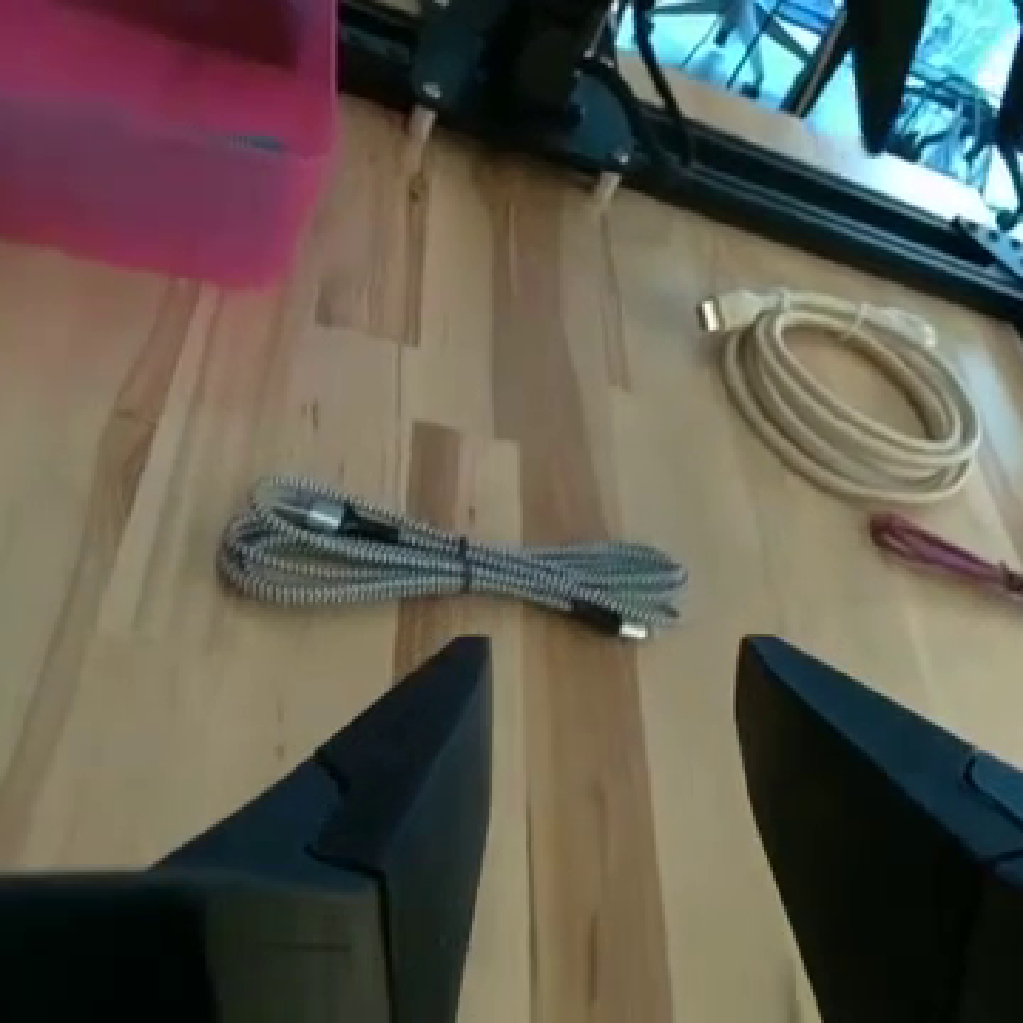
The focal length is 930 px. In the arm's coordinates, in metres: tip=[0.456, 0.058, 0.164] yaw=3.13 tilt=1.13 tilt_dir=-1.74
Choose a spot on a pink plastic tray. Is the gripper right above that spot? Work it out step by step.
Pink plastic tray: at (103, 129)
Where the gripper would land: below the picture
Error right in the picture: about -0.135 m
Error up in the picture: about 0.237 m
Picture right, in the arm's axes = (cos(yaw), sin(yaw)) = (cos(3.13), sin(3.13)) = (-1.000, 0.012)
Picture up, in the arm's axes = (-sin(yaw), cos(yaw)) = (-0.012, -1.000)
Move = error right * picture right + error up * picture up = -0.135 * (-1.000, 0.012) + 0.237 * (-0.012, -1.000) = (0.132, -0.239) m
New position = tip + move = (0.456, 0.058) + (0.132, -0.239) = (0.588, -0.181) m
Distance to move = sqrt(0.132^2 + (-0.239)^2) = 0.273 m
Lined up (within 0.02 m)? 0.273 >= 0.02, so no
